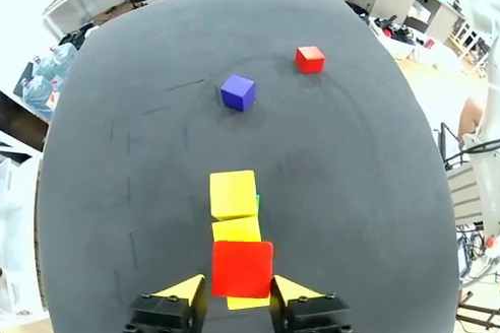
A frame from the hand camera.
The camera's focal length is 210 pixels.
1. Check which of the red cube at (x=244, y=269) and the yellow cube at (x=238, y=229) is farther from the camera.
The yellow cube
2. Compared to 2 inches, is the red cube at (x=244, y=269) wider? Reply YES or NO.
NO
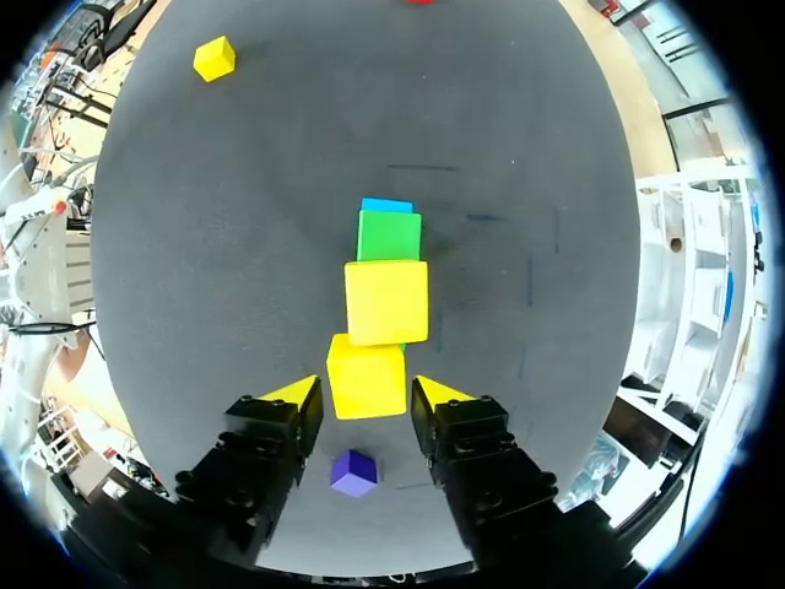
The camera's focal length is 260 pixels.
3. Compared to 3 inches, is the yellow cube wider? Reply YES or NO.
NO
